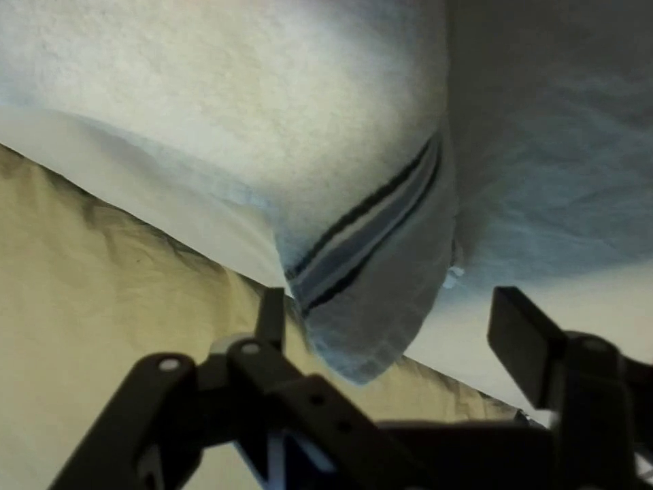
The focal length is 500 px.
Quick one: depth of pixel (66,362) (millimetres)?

305 mm

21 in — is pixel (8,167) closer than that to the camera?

yes

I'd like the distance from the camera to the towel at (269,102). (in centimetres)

14.6 cm

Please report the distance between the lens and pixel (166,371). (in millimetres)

107 mm

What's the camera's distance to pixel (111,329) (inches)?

12.0 in

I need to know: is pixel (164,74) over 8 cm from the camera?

yes

